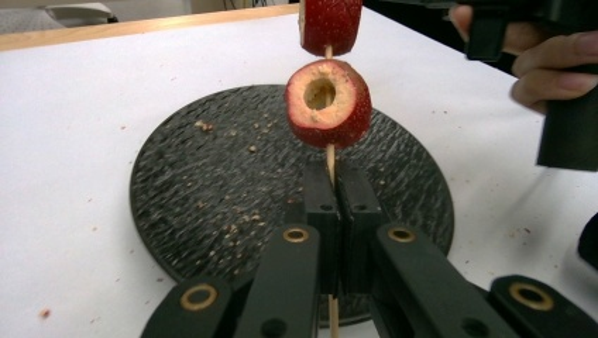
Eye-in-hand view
Can you estimate how wide the lowest slice at (326, 103) actually is? A rough figure will do.
Answer:
It's about 27 millimeters across.
Checking: how far is the lowest slice at (326, 103) from my camera right now? A rough figure will do.
Answer:
Maybe 102 millimeters.
